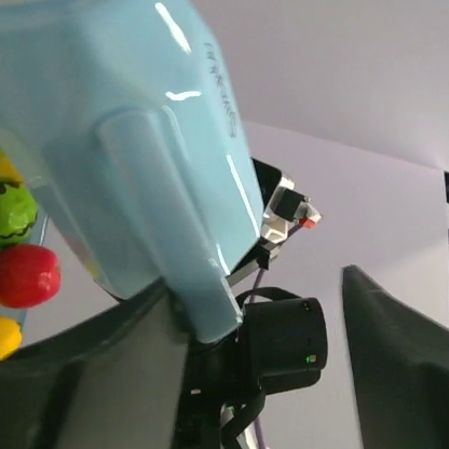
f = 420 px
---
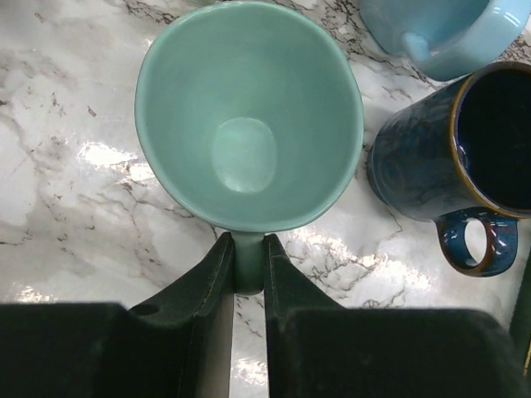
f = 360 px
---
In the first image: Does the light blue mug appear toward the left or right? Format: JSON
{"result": "left"}
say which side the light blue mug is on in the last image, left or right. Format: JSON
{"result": "right"}
